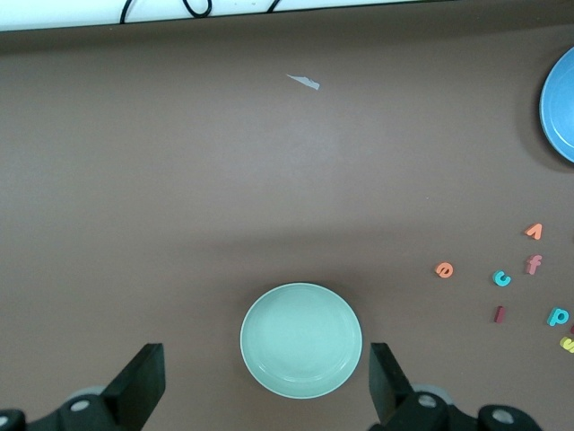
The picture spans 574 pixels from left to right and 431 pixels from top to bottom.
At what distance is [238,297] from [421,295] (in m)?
0.304

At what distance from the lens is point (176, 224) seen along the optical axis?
57.2 cm

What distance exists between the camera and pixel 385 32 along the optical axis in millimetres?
533

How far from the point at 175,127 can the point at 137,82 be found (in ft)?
0.305

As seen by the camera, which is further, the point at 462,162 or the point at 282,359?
the point at 282,359

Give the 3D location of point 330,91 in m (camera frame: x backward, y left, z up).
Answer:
(-0.544, -0.064, 0.201)

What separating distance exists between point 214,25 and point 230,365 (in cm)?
55.5

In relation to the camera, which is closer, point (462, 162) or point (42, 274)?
point (462, 162)

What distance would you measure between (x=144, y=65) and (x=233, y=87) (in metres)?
0.146

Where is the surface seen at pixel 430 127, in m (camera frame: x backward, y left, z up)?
(-0.545, -0.221, 0.144)

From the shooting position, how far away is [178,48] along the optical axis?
0.543 meters

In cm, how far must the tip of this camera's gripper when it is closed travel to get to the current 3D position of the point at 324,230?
41.0

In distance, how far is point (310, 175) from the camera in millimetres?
558

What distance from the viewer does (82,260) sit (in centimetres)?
58.2

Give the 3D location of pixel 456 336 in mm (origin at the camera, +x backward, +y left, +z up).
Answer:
(-578, -280, -195)

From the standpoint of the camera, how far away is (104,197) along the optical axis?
0.570 m

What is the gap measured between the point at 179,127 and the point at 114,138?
10.9 centimetres

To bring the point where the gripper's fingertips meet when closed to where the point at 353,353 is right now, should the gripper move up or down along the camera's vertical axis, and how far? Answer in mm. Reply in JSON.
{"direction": "down", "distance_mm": 156}

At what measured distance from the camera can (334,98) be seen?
1.788 feet

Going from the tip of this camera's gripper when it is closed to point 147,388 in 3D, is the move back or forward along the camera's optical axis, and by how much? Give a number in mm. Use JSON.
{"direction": "back", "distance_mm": 32}

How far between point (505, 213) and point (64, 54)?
75.0 cm

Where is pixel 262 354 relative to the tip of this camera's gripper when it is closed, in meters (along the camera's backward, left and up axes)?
(-0.417, 0.036, -0.163)

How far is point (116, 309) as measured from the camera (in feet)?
1.934

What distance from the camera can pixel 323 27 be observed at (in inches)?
21.06
